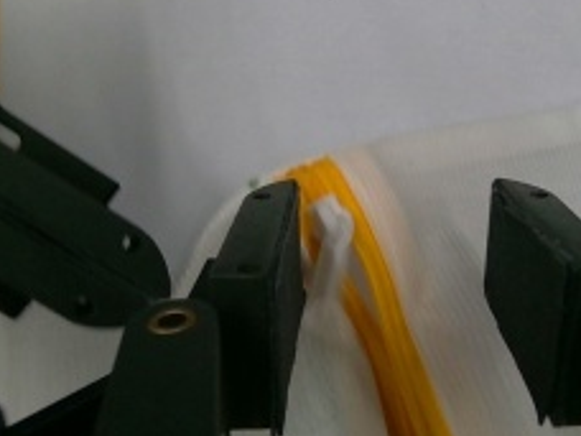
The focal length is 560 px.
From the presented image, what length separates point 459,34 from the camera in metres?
0.160

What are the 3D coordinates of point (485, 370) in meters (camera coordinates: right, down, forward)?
(0.042, 0.033, 0.117)

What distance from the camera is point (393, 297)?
12.4 centimetres

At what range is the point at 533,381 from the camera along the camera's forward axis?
7.7cm

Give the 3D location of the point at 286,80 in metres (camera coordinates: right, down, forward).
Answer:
(-0.001, -0.040, 0.160)

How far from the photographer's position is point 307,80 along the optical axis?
6.26 inches

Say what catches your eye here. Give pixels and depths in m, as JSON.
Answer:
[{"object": "orange zipper", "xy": [383, 340], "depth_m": 0.122}]

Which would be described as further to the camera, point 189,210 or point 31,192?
point 189,210

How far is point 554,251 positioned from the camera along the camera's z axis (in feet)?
0.231

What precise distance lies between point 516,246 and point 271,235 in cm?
3.7

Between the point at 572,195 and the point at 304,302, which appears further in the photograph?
the point at 572,195

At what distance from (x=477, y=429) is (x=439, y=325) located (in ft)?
0.074

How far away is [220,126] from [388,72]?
0.165 feet

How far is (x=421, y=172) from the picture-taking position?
141 mm

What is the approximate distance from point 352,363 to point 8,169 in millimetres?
75

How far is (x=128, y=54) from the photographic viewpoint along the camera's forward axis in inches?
6.75

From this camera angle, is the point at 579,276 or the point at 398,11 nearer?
the point at 579,276

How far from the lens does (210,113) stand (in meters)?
0.158
